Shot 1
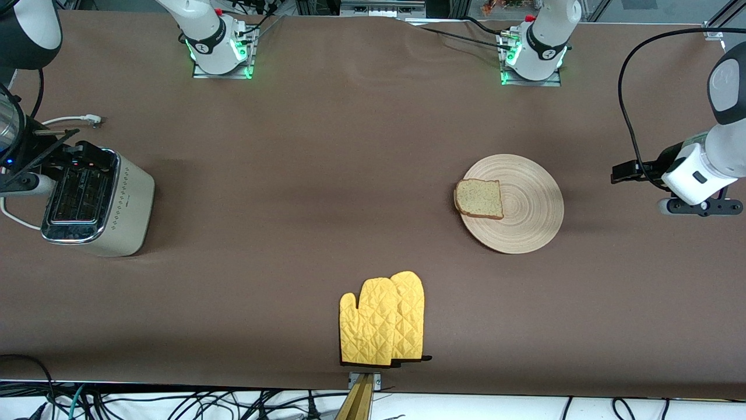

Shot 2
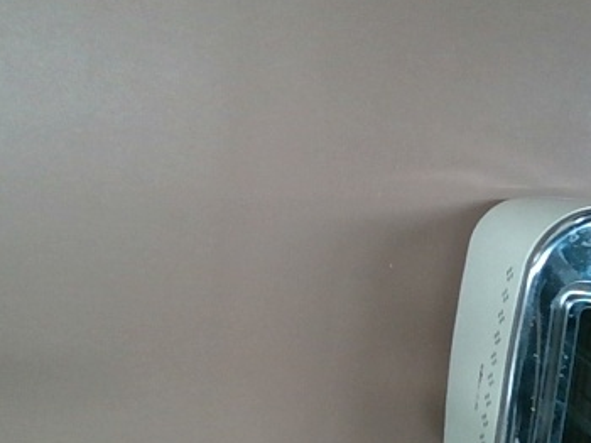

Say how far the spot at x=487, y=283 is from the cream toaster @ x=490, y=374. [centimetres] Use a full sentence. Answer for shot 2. A string stretched from the spot at x=487, y=283 to the cream toaster @ x=490, y=374 would measure 7.0cm.
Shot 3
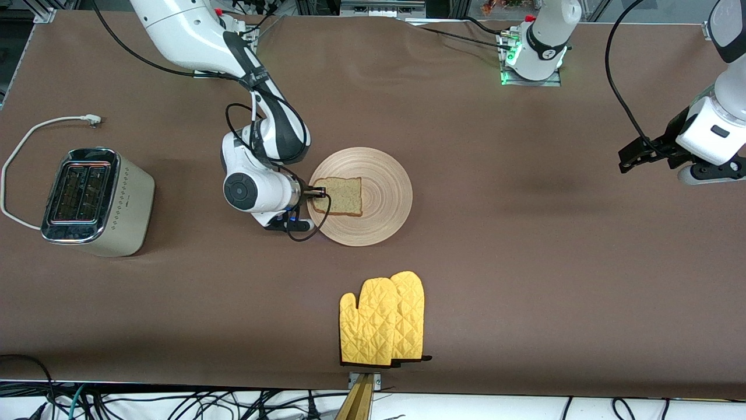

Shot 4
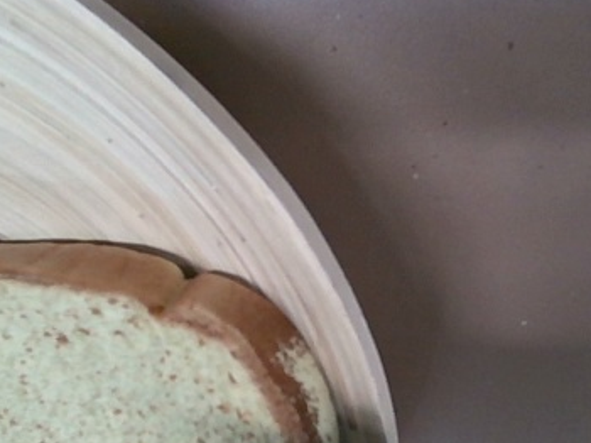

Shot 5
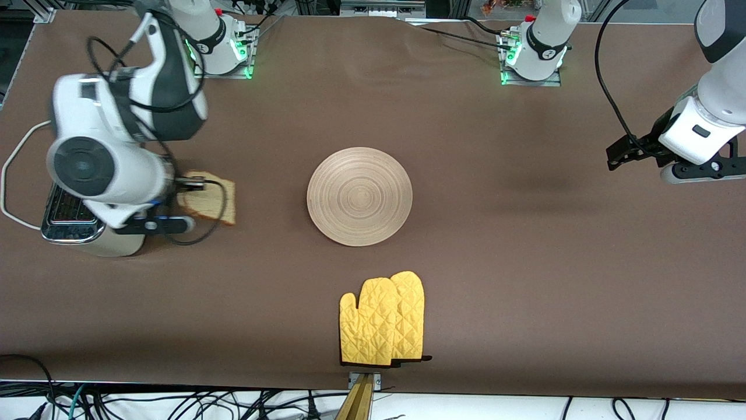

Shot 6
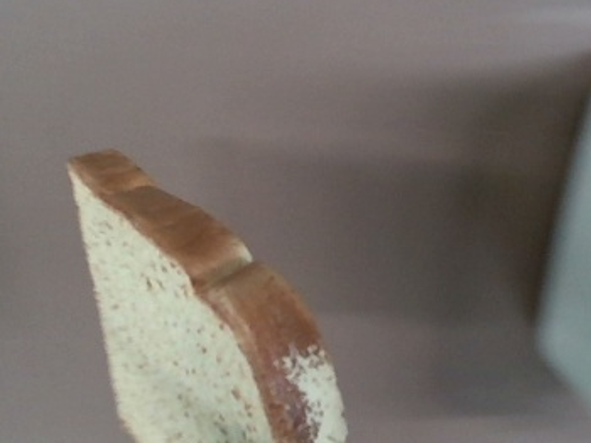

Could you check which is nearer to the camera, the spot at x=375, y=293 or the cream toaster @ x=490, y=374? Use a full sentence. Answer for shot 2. Of the spot at x=375, y=293 and the cream toaster @ x=490, y=374, nearest the camera position is the cream toaster @ x=490, y=374.
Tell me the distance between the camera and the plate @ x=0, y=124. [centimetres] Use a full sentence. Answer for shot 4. The distance between the lens and the plate @ x=0, y=124 is 16.4cm.
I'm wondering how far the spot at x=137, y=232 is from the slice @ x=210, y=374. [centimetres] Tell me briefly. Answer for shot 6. Straight-line distance, the slice @ x=210, y=374 to the spot at x=137, y=232: 3.9cm.
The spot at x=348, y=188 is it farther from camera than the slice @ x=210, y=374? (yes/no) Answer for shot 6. Yes.
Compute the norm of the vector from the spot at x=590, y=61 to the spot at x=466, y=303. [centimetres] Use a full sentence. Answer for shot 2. The actual distance between the spot at x=590, y=61 and the spot at x=466, y=303 is close to 21.7cm.
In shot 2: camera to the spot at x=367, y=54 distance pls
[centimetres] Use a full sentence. The camera is separated from the spot at x=367, y=54 by 52.4cm.
